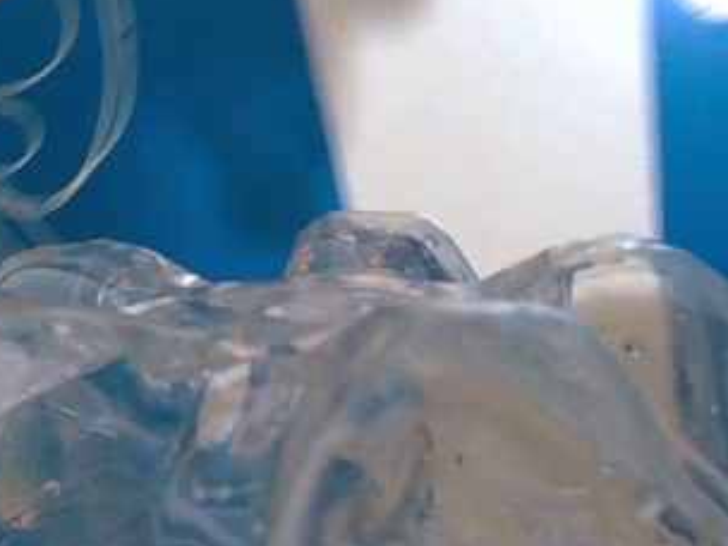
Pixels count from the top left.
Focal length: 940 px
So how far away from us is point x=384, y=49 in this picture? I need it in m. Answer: 0.368
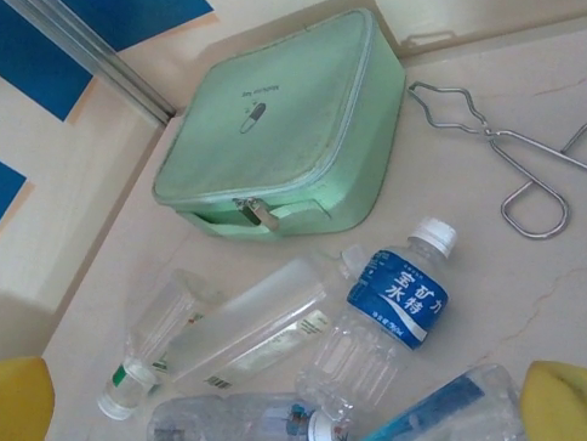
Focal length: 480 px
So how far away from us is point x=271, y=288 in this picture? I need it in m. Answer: 0.412
